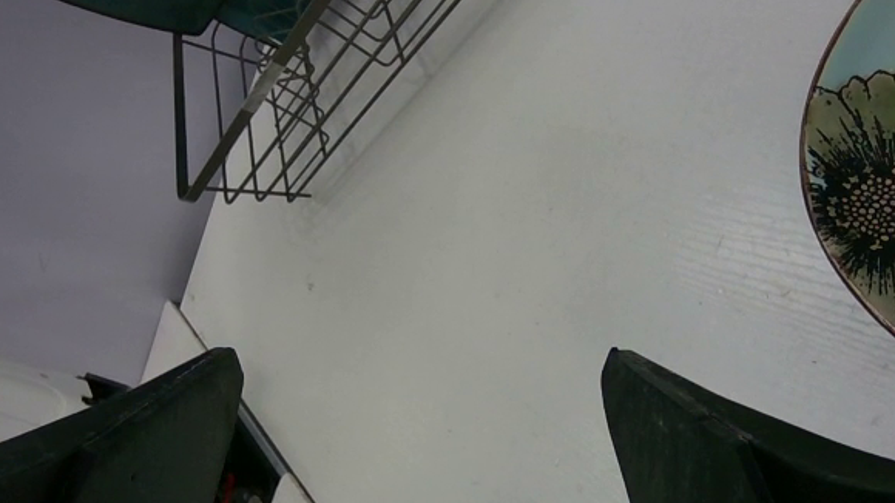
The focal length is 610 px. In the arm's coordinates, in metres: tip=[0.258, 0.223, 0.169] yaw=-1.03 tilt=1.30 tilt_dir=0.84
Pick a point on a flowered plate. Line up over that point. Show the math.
Flowered plate: at (863, 209)
Going straight down, the gripper lands at: (715, 405)
Error right in the picture ≈ 0.070 m
Error up in the picture ≈ 0.062 m
Picture right, in the arm's axes = (cos(yaw), sin(yaw)) = (cos(-1.03), sin(-1.03)) = (0.515, -0.857)
Picture up, in the arm's axes = (-sin(yaw), cos(yaw)) = (0.857, 0.515)
Move = error right * picture right + error up * picture up = 0.070 * (0.515, -0.857) + 0.062 * (0.857, 0.515) = (0.089, -0.028) m
New position = tip + move = (0.258, 0.223) + (0.089, -0.028) = (0.347, 0.195) m
Distance to move = sqrt(0.089^2 + (-0.028)^2) = 0.093 m
Lined up before the move (within 0.02 m)? 0.093 >= 0.02, so no
